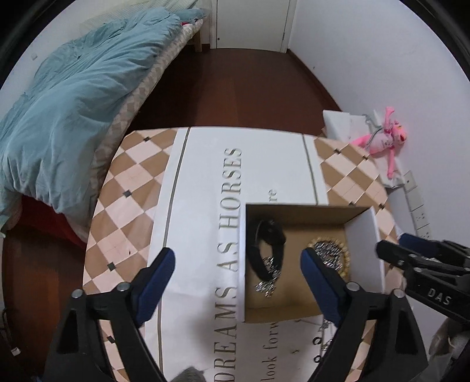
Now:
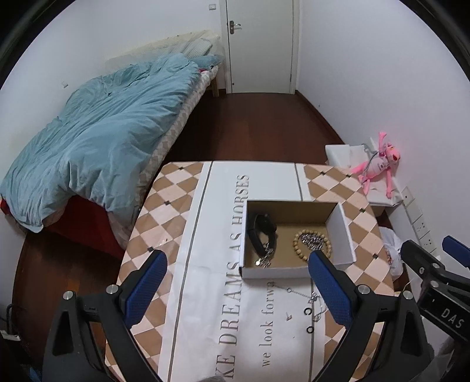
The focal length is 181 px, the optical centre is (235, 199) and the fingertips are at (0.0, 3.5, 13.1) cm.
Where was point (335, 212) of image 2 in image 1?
[363, 218]
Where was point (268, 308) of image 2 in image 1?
[271, 343]
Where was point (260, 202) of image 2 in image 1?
[266, 206]
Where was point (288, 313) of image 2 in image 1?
[295, 345]
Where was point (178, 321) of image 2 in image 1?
[162, 361]
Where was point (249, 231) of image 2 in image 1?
[249, 248]
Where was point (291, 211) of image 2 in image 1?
[307, 215]
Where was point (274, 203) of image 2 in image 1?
[286, 205]
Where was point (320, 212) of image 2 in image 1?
[342, 215]
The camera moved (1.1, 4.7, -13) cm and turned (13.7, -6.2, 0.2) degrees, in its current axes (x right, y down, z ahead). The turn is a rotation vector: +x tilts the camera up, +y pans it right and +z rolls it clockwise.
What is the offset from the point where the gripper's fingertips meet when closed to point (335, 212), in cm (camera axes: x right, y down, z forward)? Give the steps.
In image 1: (363, 218)
Lens distortion: too large to triangulate
Estimated depth ≈ 30.0 cm
Right of the camera ≈ 18.5 cm
Down from the camera ≈ 2.4 cm
From the fingertips = (right, down, depth) - fingertips = (18.5, 2.4, 30.0) - (0.0, 3.5, 13.1) = (18.5, -1.1, 16.9) cm
If I closed now, would that point be between the fingertips? no
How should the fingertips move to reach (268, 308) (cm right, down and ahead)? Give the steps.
In image 1: (271, 343)
Lens distortion: too large to triangulate
Estimated depth ≈ 25.1 cm
Right of the camera ≈ 5.2 cm
Down from the camera ≈ 17.7 cm
From the fingertips = (right, down, depth) - fingertips = (5.2, 17.7, 25.1) - (0.0, 3.5, 13.1) = (5.2, 14.2, 12.0) cm
If I closed now, would that point be between the fingertips? no
